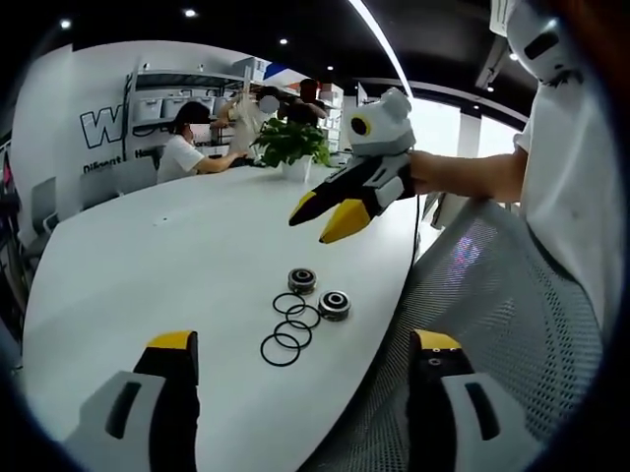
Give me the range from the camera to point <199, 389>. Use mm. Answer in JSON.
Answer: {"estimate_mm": 141}
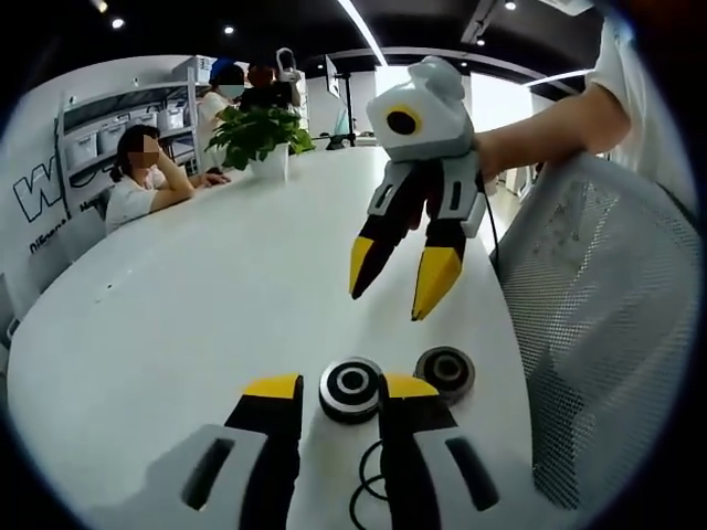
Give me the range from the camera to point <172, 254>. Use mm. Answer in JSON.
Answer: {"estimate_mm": 333}
